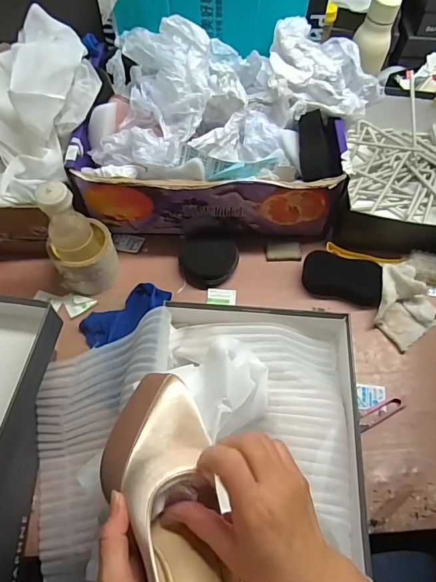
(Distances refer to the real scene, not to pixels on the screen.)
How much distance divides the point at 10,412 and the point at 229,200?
0.39 metres

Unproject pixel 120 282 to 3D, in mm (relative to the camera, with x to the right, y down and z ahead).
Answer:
(-151, -14, 677)

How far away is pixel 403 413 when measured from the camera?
578 millimetres

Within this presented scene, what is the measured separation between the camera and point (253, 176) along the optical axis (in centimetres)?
60.3

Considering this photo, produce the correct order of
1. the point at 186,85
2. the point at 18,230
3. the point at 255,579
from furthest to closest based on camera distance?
the point at 18,230 > the point at 186,85 > the point at 255,579

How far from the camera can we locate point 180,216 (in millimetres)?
673

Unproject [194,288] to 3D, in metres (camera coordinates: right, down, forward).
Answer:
(-0.037, -0.005, 0.677)

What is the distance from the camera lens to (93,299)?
0.66 m

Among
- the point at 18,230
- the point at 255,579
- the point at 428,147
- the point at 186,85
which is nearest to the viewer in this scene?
the point at 255,579

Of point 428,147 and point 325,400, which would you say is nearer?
point 325,400

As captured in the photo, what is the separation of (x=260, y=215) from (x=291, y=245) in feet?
0.29

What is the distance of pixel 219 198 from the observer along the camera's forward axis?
2.044 ft

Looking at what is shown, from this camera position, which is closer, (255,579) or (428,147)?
(255,579)

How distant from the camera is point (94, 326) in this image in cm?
62.5

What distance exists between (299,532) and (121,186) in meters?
0.48

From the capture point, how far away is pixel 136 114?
2.071 ft

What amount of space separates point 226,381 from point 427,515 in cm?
31.5

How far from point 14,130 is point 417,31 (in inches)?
31.03

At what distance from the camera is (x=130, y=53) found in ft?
2.08

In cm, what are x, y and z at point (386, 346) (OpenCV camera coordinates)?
(25.4, 8.3, 62.9)

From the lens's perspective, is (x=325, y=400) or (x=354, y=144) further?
(x=354, y=144)

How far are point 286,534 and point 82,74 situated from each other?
2.021 feet

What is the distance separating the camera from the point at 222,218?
2.201 feet
